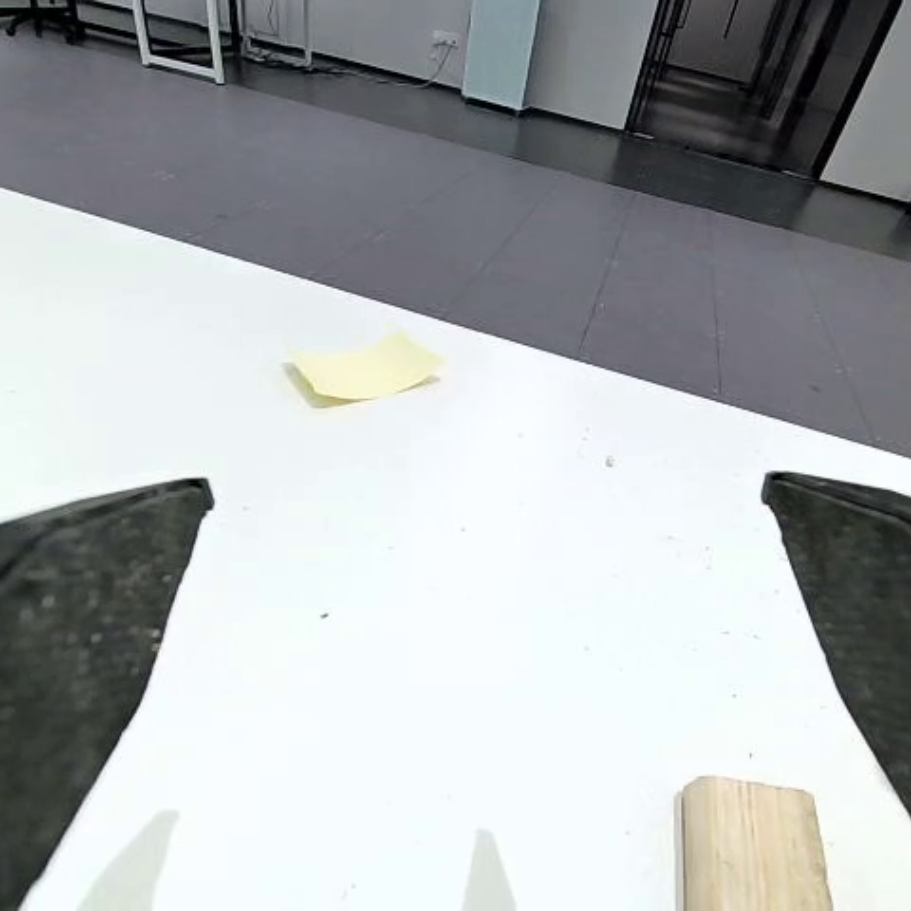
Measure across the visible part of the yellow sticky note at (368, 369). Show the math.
Physical size ≈ 8.5 cm
Edge pixels: (309, 382), (435, 355)
Apparent size = √((435 − 309)² + (382 − 355)²) = 129 px
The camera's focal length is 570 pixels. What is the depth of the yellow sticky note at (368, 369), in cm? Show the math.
Depth = focal length × physical size / apparent size = 570 × 8.5 / 129 = 37.6 cm
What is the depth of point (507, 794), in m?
0.186
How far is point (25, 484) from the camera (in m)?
0.248
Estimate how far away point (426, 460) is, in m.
0.311
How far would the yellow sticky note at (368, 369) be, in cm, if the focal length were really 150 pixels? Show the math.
Depth = focal length × physical size / apparent size = 150 × 8.5 / 129 = 9.9 cm
